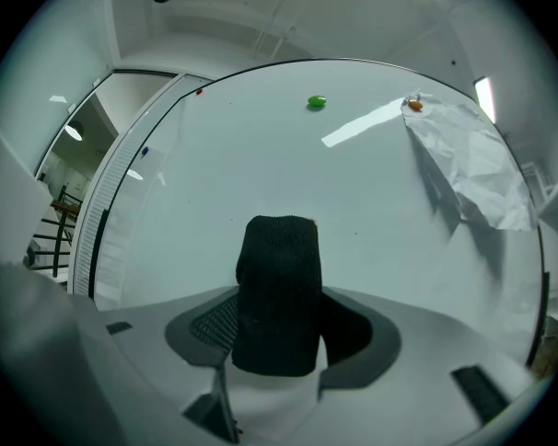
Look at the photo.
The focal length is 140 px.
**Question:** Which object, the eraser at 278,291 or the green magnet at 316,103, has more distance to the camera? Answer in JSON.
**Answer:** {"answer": "green magnet"}

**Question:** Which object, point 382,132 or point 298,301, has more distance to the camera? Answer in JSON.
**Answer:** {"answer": "point 382,132"}

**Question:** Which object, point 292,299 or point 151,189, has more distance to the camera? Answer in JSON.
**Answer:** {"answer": "point 151,189"}

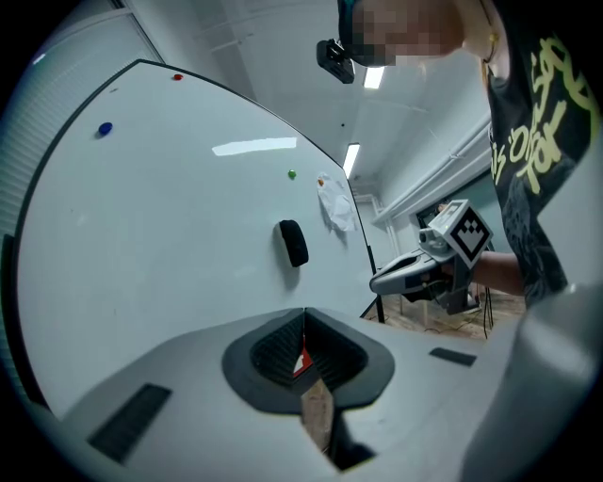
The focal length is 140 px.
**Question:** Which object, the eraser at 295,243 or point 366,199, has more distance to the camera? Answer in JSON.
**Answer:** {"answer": "point 366,199"}

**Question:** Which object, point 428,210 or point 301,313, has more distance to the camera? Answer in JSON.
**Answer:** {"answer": "point 428,210"}

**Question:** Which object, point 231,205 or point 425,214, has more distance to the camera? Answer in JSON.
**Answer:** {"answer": "point 425,214"}

